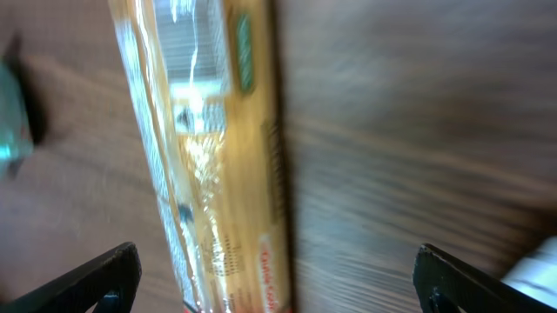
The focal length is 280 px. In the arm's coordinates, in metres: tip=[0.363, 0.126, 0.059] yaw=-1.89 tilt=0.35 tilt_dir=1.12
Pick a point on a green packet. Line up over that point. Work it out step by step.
Green packet: pixel (16, 143)
Where the gripper would land: (317, 176)
Offset right in the picture ≈ -0.232 m
Offset up in the picture ≈ -0.004 m
Picture right, in the arm's axes = (cos(yaw), sin(yaw)) = (cos(-1.89), sin(-1.89)) = (-0.314, -0.949)
Picture up, in the arm's axes = (-sin(yaw), cos(yaw)) = (0.949, -0.314)
Move = offset right × picture right + offset up × picture up = -0.232 × (-0.314, -0.949) + (-0.004) × (0.949, -0.314) = (0.069, 0.221) m
New position = tip + move = (0.363, 0.126) + (0.069, 0.221) = (0.432, 0.347) m
Distance to move = √(0.069² + 0.221²) = 0.232 m
Lined up already (within 0.02 m)? 0.232 ≥ 0.02, so no
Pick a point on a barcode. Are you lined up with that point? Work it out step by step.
Barcode: pixel (190, 25)
Where the gripper would land: (317, 176)
Offset right in the picture ≈ -0.048 m
Offset up in the picture ≈ 0.074 m
Picture right, in the arm's axes = (cos(yaw), sin(yaw)) = (cos(-1.89), sin(-1.89)) = (-0.314, -0.949)
Picture up, in the arm's axes = (-sin(yaw), cos(yaw)) = (0.949, -0.314)
Move = offset right × picture right + offset up × picture up = -0.048 × (-0.314, -0.949) + 0.074 × (0.949, -0.314) = (0.085, 0.022) m
New position = tip + move = (0.363, 0.126) + (0.085, 0.022) = (0.448, 0.148) m
Distance to move = √(0.085² + 0.022²) = 0.088 m
Lined up (within 0.02 m)? 0.088 ≥ 0.02, so no
